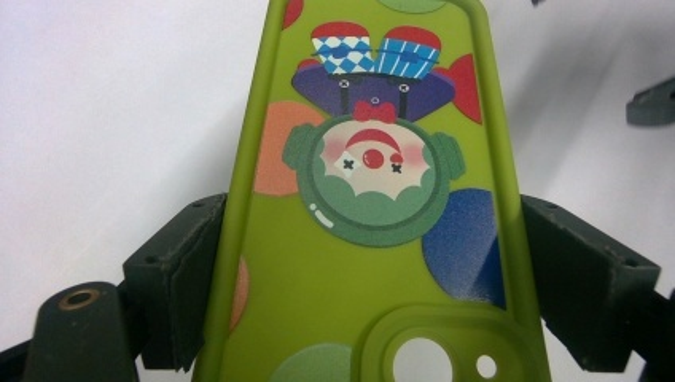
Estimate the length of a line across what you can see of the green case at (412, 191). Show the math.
Physical span ~ 6.8 cm
Edges: (230, 191), (518, 191)
Span in the image = 518 - 230 = 288 px
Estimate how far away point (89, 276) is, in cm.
17.2
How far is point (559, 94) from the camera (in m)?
0.22
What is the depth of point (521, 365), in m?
0.07
